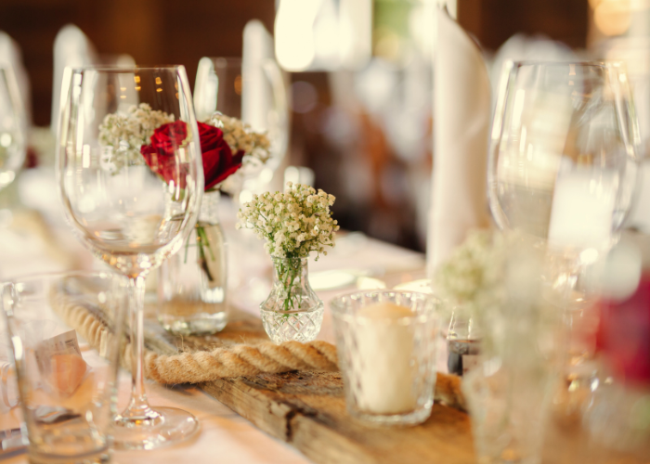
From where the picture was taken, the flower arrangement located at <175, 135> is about 68.0 cm away.
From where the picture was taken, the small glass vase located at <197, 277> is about 86.4 cm away.
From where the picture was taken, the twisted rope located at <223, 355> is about 72.1 cm away.
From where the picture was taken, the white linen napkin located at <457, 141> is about 89.2 cm away.
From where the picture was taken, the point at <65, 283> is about 65.5 cm away.
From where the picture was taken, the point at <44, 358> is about 62.1 cm away.
